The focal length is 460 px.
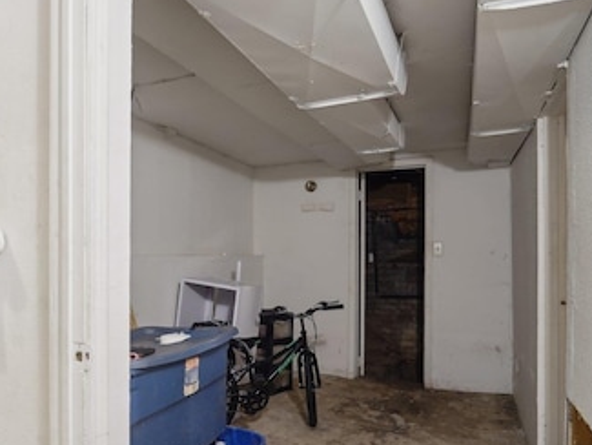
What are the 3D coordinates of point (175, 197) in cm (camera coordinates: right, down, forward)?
(-91, -18, 335)

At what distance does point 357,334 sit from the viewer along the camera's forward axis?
14.4 ft

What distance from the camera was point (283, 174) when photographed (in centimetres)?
465

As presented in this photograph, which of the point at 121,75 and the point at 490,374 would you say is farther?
the point at 490,374

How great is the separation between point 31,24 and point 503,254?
3.92 m

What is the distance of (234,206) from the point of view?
426 cm

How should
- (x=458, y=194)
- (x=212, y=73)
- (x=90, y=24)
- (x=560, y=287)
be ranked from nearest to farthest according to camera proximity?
(x=90, y=24) < (x=212, y=73) < (x=560, y=287) < (x=458, y=194)

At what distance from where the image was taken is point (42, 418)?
3.29 feet

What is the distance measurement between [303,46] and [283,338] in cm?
272

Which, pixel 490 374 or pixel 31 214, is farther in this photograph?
pixel 490 374

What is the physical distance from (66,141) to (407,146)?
354 cm

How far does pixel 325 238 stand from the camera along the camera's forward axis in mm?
4492

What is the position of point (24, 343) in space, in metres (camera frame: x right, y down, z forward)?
(-0.67, 0.30, 1.03)

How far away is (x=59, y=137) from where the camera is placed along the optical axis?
3.29ft

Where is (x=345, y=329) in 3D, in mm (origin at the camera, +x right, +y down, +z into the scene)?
(435, 1013, 4338)

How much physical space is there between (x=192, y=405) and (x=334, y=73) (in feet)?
4.61

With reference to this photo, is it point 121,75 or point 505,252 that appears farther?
point 505,252

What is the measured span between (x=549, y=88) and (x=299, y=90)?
106cm

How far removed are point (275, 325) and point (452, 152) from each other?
7.08ft

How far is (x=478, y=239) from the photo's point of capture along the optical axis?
419 cm

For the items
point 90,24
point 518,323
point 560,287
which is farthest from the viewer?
point 518,323

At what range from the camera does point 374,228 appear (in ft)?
15.1

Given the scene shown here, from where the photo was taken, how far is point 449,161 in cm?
431
